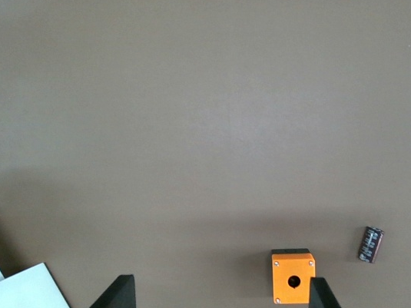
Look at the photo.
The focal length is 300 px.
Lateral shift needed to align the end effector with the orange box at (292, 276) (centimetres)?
9.9 to the right
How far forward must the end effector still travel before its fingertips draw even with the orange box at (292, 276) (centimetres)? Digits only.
34.0
